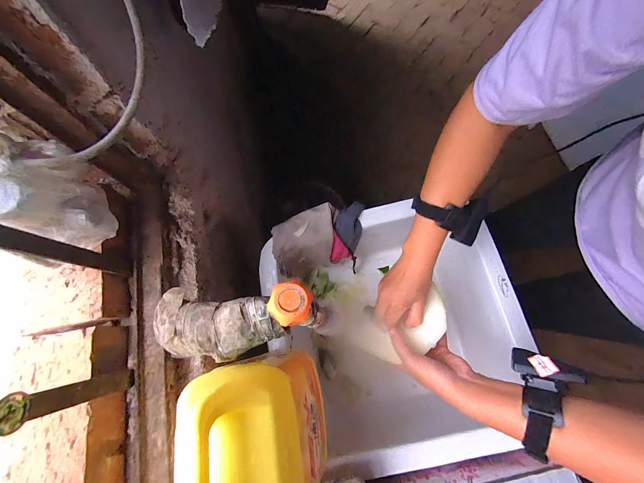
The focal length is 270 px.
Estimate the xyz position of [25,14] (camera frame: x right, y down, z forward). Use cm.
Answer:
(-24.7, -18.9, 22.8)

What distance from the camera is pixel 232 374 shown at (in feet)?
0.939

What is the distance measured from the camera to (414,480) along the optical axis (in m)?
0.446

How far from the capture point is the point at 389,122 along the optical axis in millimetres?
1514

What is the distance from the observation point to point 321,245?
57.9 centimetres

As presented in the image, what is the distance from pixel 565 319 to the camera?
61.6cm

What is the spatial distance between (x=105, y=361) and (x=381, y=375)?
536 millimetres

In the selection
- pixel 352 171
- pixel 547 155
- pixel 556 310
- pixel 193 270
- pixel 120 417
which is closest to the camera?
pixel 120 417

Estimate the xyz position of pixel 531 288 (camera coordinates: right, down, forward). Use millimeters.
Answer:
(527, 118, 687)

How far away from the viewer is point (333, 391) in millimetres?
612

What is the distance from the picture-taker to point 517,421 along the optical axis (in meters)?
0.311

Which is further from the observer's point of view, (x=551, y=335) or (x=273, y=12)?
(x=273, y=12)

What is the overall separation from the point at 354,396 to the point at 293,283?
0.458m

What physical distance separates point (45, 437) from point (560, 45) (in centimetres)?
62.5

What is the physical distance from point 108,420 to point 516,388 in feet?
1.587

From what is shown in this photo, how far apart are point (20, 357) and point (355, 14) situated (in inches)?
81.58

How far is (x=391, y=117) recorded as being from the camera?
150.6cm

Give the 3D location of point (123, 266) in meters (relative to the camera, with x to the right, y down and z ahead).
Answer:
(-0.278, 0.035, 0.382)

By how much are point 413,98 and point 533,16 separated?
140.2cm

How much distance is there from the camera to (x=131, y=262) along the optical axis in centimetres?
38.9

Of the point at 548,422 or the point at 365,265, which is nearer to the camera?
the point at 548,422

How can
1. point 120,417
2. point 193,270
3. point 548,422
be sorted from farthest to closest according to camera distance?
point 193,270
point 120,417
point 548,422

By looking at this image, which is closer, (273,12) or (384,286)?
(384,286)
